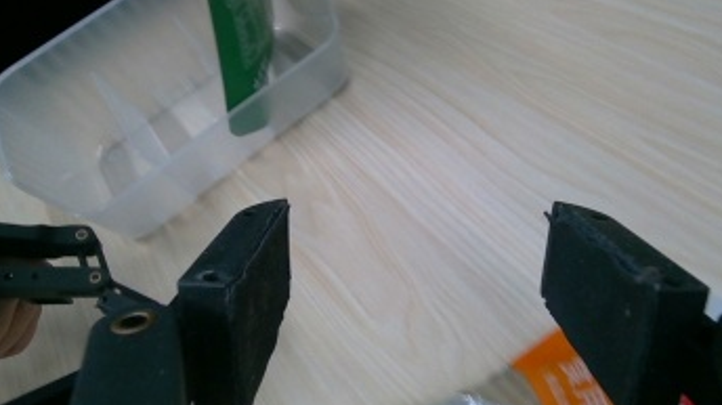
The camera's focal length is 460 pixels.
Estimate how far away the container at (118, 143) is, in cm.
36.8
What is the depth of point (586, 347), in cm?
8.4
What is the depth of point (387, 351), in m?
0.246
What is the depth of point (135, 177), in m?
0.378
